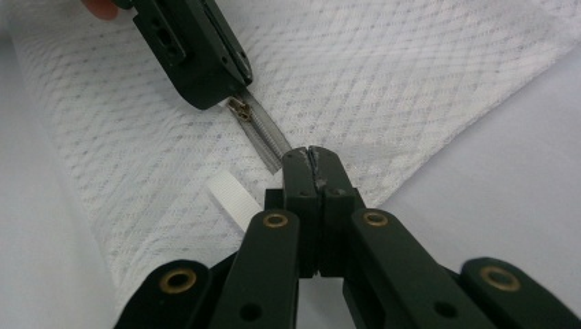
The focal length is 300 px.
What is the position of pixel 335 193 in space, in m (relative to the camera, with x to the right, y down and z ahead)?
(0.012, 0.008, 0.076)

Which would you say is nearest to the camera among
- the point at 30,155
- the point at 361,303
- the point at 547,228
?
the point at 361,303

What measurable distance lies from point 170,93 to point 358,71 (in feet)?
0.29

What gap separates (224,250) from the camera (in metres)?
0.10

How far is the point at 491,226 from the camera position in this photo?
0.333 ft

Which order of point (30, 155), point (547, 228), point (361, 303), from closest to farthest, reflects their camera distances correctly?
point (361, 303)
point (547, 228)
point (30, 155)

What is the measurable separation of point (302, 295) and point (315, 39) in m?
0.12

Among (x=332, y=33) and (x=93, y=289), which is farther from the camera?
(x=332, y=33)

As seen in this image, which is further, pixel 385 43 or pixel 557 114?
pixel 385 43

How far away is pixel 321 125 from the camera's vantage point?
0.413 feet

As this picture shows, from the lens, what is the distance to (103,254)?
0.370ft

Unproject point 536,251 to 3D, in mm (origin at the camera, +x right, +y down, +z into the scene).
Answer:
(80, 29, 96)

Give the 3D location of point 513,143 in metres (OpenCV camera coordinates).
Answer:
(0.086, -0.008, 0.114)

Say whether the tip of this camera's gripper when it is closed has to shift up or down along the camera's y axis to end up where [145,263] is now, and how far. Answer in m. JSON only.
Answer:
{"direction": "down", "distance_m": 0.029}

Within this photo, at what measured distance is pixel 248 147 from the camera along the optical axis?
0.12m

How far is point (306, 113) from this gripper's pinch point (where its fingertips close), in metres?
0.03

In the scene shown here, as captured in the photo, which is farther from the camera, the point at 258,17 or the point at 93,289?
the point at 258,17

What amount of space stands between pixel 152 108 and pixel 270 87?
2.18 inches

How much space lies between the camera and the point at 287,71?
0.14 meters

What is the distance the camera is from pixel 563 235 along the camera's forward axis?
0.321 feet

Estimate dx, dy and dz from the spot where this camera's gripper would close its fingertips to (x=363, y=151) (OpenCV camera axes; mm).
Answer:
(20, -12, 5)

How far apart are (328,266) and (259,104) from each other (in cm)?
7.9

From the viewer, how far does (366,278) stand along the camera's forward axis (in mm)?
66

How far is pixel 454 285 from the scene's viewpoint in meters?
0.05

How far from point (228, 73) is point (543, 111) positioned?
0.12m

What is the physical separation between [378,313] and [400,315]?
0.053ft

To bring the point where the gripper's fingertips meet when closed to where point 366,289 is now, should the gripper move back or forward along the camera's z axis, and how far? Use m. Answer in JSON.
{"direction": "back", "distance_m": 0.045}
